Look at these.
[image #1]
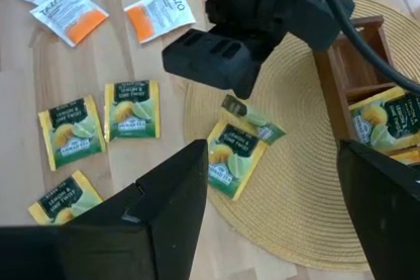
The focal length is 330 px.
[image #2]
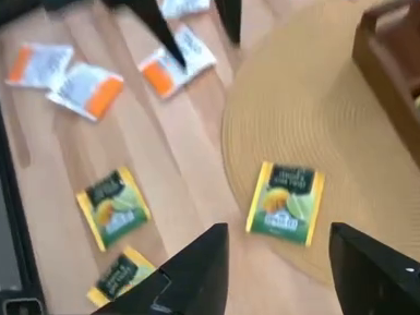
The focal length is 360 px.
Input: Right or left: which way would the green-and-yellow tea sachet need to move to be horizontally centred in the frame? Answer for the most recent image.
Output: left
